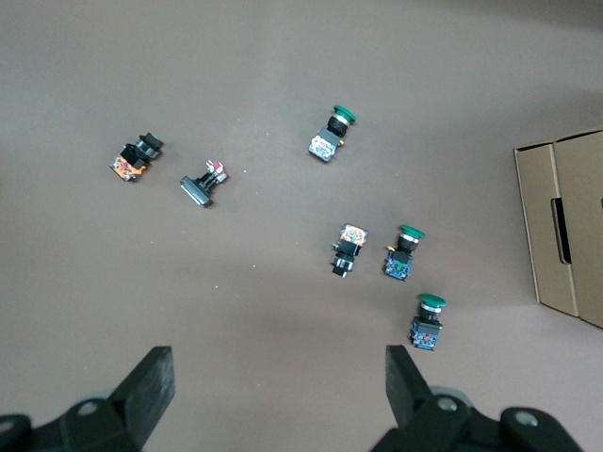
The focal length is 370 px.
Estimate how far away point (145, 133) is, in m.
0.551
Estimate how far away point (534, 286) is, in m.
0.548
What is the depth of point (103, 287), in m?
0.568
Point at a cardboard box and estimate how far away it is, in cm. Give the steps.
Pixel: (565, 227)
Opposite edges: (558, 139), (558, 310)
Apparent size = 310 - 139 = 171 px
Real size ≈ 23.4 cm
Distance = focal length * real size / apparent size = 370 * 23.4 / 171 = 50.6 cm
